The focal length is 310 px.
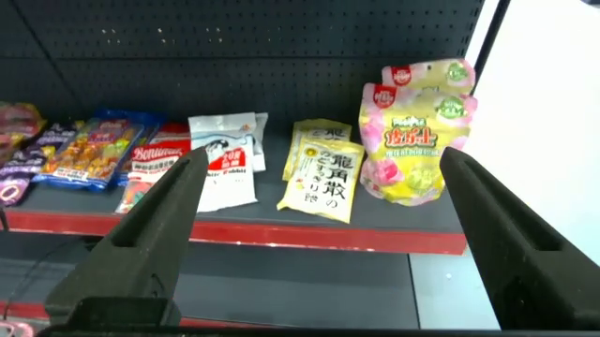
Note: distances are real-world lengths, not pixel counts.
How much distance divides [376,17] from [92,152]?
64.6 centimetres

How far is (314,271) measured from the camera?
913mm

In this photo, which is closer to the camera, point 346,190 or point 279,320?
point 346,190

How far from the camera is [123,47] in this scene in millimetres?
656

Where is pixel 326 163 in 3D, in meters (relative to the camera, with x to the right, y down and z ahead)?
(0.052, -0.015, 0.628)

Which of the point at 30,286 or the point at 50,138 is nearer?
the point at 50,138

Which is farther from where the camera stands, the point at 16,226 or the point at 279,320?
the point at 279,320

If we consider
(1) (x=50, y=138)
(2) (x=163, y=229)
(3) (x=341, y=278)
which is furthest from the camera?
(3) (x=341, y=278)

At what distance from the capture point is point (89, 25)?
24.74 inches

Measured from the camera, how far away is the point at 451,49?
0.605 metres

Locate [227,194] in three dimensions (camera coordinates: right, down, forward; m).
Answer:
(-0.139, 0.045, 0.586)

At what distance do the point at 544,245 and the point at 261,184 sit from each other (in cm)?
56.4

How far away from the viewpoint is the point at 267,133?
0.751 m

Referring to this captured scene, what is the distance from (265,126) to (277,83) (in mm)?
117

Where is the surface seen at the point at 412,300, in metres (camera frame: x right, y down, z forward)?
(0.304, 0.354, 0.849)

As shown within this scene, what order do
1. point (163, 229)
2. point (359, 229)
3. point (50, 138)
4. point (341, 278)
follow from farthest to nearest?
1. point (341, 278)
2. point (50, 138)
3. point (359, 229)
4. point (163, 229)

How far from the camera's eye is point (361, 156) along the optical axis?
65.6 cm

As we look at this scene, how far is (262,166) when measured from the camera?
0.629 metres

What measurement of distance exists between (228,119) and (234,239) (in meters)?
0.261

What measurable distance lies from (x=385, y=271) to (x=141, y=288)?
3.018 ft

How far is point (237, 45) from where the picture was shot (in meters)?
0.635

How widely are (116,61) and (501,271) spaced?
80.4cm

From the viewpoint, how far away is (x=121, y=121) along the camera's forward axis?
2.400 feet
